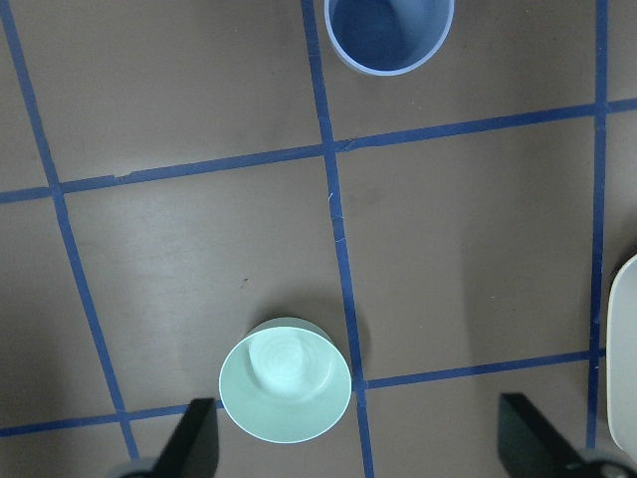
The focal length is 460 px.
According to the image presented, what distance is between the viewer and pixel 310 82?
1.274 ft

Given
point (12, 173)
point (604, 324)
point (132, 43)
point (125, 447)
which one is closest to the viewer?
point (132, 43)

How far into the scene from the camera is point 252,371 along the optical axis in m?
0.458

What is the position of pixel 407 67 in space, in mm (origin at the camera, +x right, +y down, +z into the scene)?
(54, -107, 289)

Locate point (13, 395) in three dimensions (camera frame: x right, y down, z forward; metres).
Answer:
(-0.312, 0.159, 0.467)

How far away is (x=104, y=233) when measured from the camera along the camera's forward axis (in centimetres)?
42.2

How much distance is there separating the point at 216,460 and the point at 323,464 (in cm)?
38.7

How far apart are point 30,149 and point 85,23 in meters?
0.119

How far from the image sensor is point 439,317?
1.466 ft

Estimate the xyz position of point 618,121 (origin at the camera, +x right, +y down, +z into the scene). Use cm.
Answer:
(25.8, -10.1, 39.9)

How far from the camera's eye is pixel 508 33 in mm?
379

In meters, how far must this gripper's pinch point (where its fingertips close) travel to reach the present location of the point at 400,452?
0.376

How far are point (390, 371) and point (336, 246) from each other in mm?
142

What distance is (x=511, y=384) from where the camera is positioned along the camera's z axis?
0.468 metres

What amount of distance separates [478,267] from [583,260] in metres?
0.099

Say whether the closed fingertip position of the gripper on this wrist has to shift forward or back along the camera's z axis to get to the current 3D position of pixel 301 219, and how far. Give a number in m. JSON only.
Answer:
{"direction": "forward", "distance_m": 0.260}

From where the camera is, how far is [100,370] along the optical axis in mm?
460

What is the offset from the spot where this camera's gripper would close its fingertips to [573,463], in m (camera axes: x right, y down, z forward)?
(0.049, -0.004, -0.051)

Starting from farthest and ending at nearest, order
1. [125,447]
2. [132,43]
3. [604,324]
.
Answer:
1. [125,447]
2. [604,324]
3. [132,43]

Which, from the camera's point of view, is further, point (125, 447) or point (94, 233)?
point (125, 447)

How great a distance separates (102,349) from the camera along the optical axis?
1.487 feet

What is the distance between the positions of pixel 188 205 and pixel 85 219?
96mm

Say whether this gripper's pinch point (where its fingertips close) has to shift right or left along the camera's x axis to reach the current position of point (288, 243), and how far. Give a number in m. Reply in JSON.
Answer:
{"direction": "left", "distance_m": 0.042}

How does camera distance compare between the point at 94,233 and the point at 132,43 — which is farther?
the point at 94,233

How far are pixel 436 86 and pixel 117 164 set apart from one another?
0.283m

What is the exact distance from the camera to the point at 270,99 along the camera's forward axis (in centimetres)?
39.2

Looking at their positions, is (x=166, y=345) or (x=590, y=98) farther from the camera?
(x=166, y=345)
